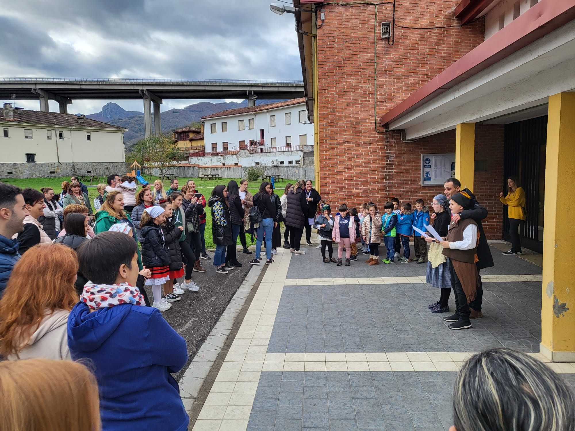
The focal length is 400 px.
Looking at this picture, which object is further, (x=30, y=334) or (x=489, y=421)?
(x=30, y=334)

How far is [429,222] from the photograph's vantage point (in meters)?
8.45

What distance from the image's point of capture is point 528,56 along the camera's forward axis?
382 centimetres

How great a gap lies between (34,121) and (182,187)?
50341 mm

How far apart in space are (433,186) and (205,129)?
203 ft

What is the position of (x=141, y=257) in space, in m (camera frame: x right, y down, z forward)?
(-2.28, 0.67, 6.23)

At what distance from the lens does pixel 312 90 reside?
19.4 m

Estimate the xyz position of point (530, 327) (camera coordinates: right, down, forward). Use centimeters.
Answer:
(314, 145, 513)

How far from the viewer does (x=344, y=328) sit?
530 cm

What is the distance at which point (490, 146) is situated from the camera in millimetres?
10469

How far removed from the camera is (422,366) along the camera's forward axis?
4.20m

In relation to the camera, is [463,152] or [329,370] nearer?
[329,370]

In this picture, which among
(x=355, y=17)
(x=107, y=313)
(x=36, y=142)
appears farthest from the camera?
(x=36, y=142)

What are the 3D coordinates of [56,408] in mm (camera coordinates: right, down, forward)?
(-484, 404, 831)

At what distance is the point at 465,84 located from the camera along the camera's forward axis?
17.4 ft

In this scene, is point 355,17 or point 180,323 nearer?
point 180,323

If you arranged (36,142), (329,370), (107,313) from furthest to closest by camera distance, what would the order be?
(36,142) → (329,370) → (107,313)

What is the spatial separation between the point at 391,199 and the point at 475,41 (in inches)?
188

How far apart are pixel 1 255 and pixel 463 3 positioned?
11.2 m

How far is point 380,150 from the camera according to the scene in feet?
35.8

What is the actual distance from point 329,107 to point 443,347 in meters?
7.77

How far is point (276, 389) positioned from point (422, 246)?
6.00 metres

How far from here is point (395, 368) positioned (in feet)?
13.7
